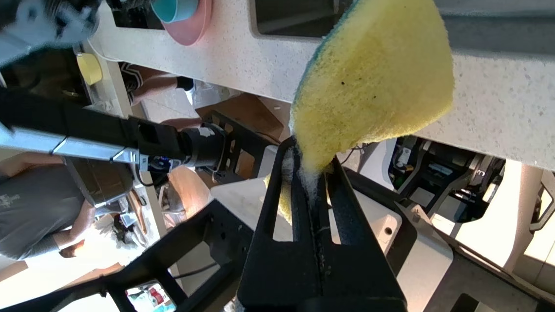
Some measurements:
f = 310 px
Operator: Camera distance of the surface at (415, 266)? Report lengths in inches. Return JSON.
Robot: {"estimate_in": 17.7}
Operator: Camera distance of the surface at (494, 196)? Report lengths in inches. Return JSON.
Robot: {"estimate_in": 37.6}
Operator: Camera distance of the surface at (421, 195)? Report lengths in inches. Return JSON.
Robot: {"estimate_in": 40.3}
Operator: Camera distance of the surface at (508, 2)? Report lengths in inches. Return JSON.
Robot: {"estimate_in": 16.4}
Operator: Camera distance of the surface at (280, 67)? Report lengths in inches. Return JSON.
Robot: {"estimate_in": 20.0}
